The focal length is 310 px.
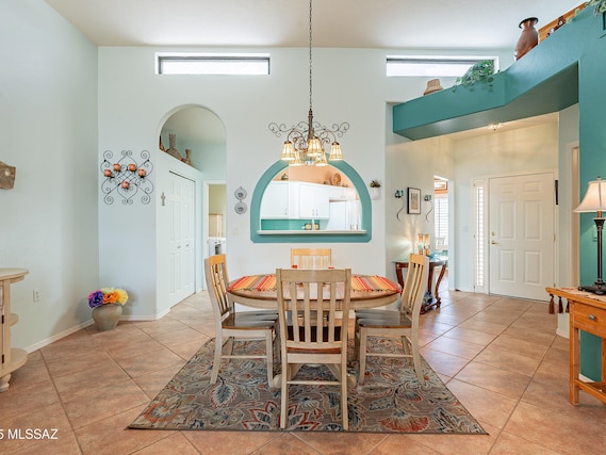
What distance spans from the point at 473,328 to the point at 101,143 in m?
5.02

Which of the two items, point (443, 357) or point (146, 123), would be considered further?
point (146, 123)

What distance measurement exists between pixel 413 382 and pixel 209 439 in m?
1.51

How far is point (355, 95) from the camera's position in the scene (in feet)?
13.1

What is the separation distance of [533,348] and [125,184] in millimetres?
4826

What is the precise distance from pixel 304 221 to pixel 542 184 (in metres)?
3.87

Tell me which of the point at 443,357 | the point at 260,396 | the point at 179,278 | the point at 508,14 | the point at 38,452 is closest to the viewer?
the point at 38,452

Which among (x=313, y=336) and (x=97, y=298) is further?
(x=97, y=298)

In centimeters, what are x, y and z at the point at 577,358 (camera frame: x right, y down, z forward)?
(182, 87, 204)

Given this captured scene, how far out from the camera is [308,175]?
5.85 meters

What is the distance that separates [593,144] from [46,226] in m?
4.86

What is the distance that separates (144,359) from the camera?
2.80 metres

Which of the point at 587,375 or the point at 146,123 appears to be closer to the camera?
the point at 587,375

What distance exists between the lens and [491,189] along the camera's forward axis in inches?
207

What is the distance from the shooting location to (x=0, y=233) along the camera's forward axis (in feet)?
8.93

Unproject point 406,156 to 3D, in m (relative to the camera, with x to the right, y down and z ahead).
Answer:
(1.48, -1.02, 4.43)

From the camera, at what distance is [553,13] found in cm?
335

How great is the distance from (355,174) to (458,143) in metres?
2.86

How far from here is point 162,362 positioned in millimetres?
2731

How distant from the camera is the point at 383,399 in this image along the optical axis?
2.13m

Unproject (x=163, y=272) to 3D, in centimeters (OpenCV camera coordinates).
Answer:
(-185, 59, 413)

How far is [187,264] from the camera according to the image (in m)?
5.22

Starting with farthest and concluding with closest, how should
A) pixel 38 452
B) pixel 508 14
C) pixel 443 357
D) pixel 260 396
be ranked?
pixel 508 14 > pixel 443 357 > pixel 260 396 > pixel 38 452
